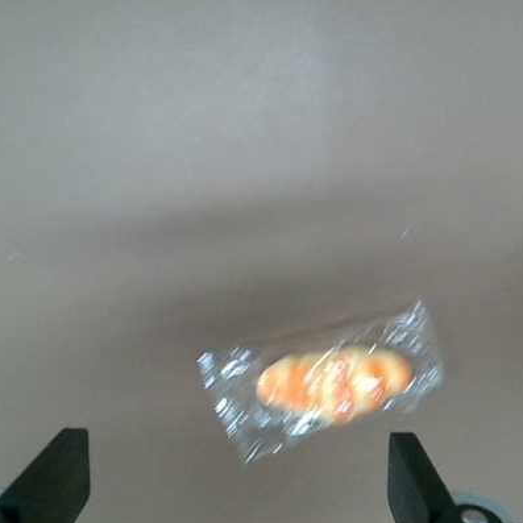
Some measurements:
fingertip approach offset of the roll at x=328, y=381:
269 mm
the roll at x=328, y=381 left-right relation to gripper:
Right
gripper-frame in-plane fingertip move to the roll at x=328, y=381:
63 mm to the right and 109 mm down
